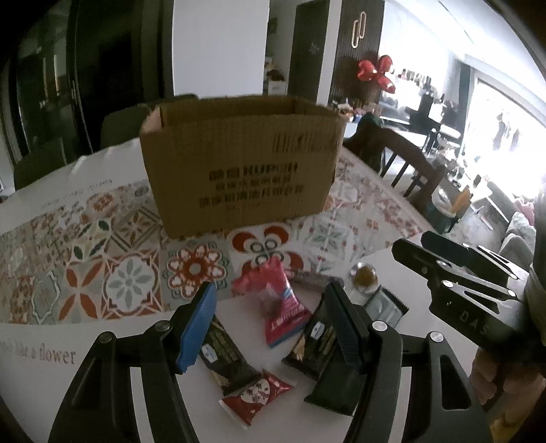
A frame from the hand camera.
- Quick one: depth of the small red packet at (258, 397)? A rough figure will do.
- Approximately 131 millimetres
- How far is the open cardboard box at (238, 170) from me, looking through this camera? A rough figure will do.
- Approximately 217 millimetres
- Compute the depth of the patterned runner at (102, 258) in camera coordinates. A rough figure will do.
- Approximately 227 millimetres
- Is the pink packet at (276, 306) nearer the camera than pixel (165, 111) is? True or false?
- True
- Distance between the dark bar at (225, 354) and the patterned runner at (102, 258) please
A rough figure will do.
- Approximately 222 millimetres
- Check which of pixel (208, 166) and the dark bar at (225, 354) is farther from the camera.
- Pixel (208, 166)
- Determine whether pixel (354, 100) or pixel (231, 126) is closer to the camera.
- Pixel (231, 126)
